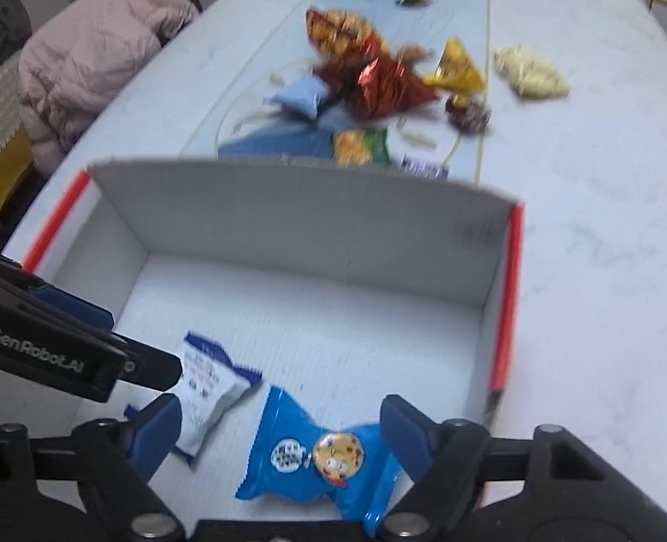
The z-distance from the camera to point (48, 365) is 4.3 in.
Of point (420, 351) and point (245, 104), nearest the camera position is point (420, 351).
The segment joining point (420, 351) and point (563, 74) has a length of 15.1 in.
The photo places point (563, 74) at a depth of 16.2 in.
